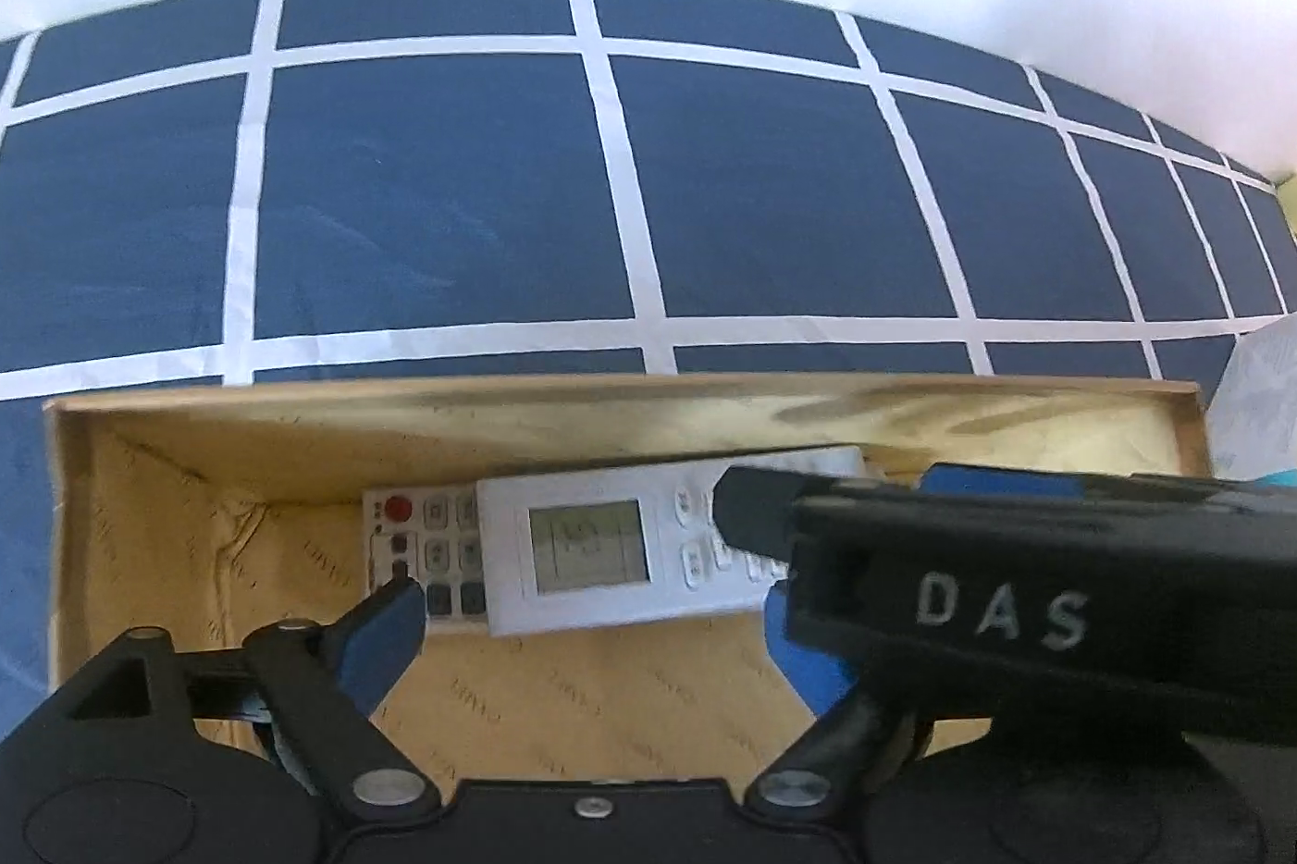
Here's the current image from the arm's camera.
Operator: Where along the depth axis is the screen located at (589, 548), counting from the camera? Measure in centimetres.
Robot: 18.8 cm
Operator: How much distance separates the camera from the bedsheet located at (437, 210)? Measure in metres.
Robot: 0.260 m
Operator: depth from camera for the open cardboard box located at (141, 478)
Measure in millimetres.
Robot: 142 mm
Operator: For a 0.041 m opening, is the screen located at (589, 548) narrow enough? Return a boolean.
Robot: True
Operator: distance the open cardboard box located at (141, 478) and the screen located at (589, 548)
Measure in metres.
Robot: 0.121 m
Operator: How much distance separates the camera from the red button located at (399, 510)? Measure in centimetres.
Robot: 20.4 cm
